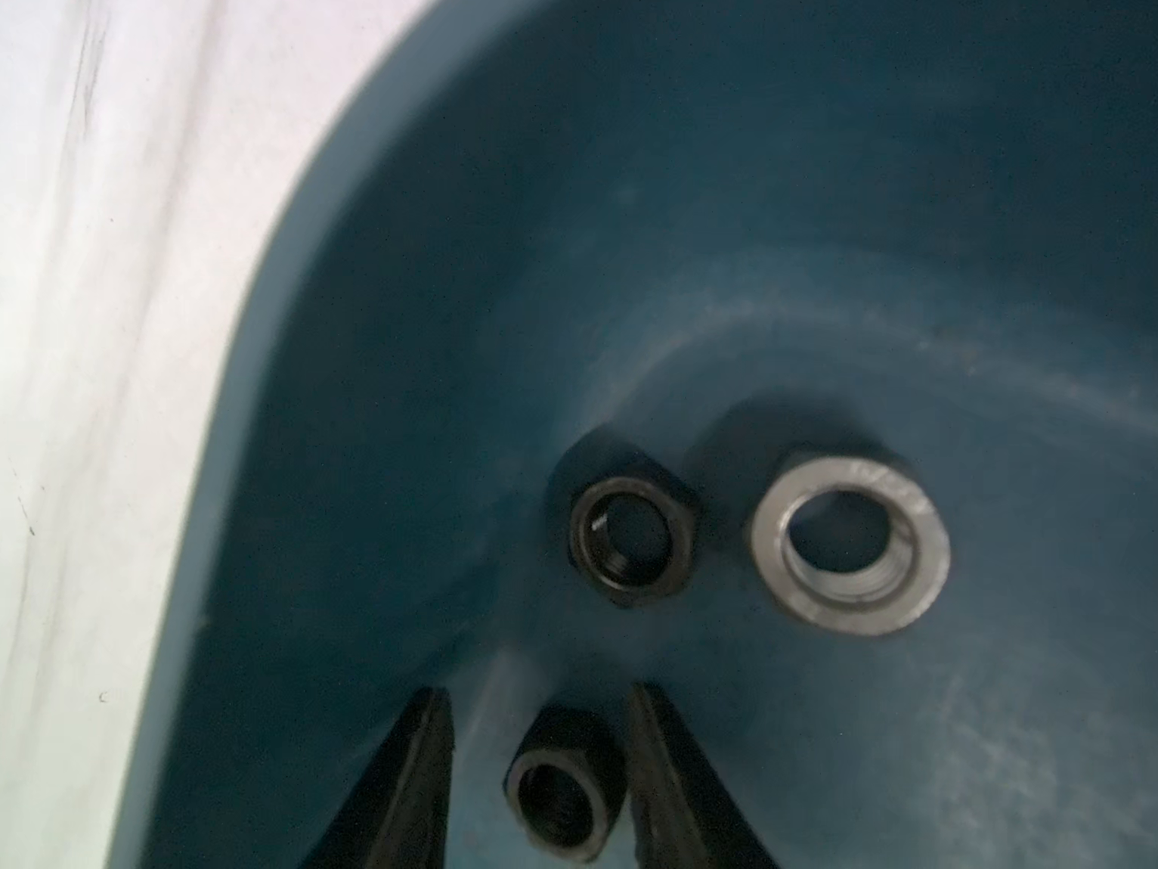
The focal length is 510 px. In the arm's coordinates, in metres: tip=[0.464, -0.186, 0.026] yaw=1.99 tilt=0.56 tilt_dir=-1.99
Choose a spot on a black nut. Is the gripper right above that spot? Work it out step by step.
Black nut: at (568, 793)
Going straight down, the gripper lands at: (538, 685)
Offset right in the picture ≈ 0.007 m
Offset up in the picture ≈ -0.015 m
Picture right, in the arm's axes = (cos(yaw), sin(yaw)) = (cos(1.99), sin(1.99)) = (-0.407, 0.913)
Picture up, in the arm's axes = (-sin(yaw), cos(yaw)) = (-0.913, -0.407)
Move = offset right × picture right + offset up × picture up = 0.007 × (-0.407, 0.913) + (-0.015) × (-0.913, -0.407) = (0.011, 0.012) m
Target = tip + move = (0.464, -0.186) + (0.011, 0.012) = (0.475, -0.174) m
Length of the move = √(0.011² + 0.012²) = 0.016 m
Lined up (within 0.02 m)? 0.016 < 0.02, so yes
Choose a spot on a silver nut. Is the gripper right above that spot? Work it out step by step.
Silver nut: at (850, 542)
Going straight down, the gripper lands at: (538, 685)
Offset right in the picture ≈ 0.051 m
Offset up in the picture ≈ 0.034 m
Picture right, in the arm's axes = (cos(yaw), sin(yaw)) = (cos(1.99), sin(1.99)) = (-0.407, 0.913)
Picture up, in the arm's axes = (-sin(yaw), cos(yaw)) = (-0.913, -0.407)
Move = offset right × picture right + offset up × picture up = 0.051 × (-0.407, 0.913) + 0.034 × (-0.913, -0.407) = (-0.052, 0.033) m
Target = tip + move = (0.464, -0.186) + (-0.052, 0.033) = (0.412, -0.153) m
Length of the move = √((-0.052)² + 0.033²) = 0.062 m
Lined up (within 0.02 m)? 0.062 ≥ 0.02, so no
